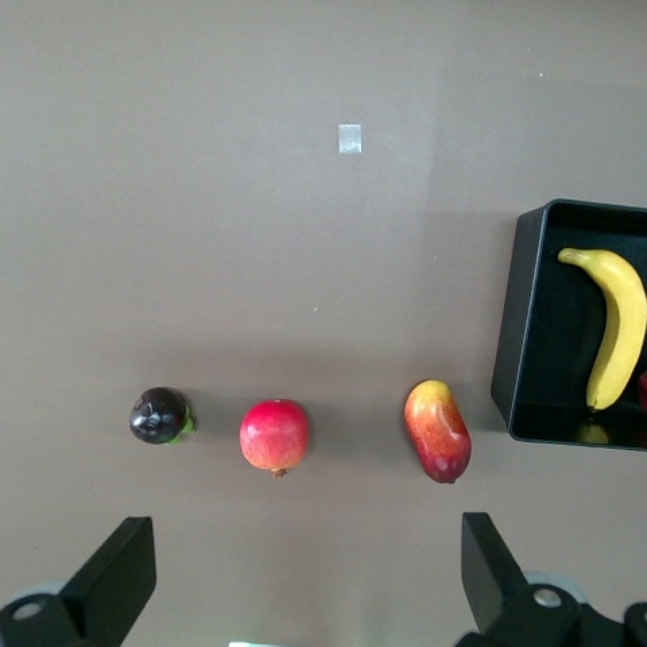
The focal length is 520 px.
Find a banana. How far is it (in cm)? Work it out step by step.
Pixel: (616, 276)
Edge pixels: (597, 250), (624, 388)
Size in the image = sqrt((624 - 597)^2 + (388 - 250)^2) = 141 px
Physical size ≈ 15.7 cm
Distance = focal length * physical size / size in the image = 520 * 15.7 / 141 = 57.9 cm
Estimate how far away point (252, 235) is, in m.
0.579
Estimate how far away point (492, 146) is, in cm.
56.6
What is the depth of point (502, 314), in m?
0.602
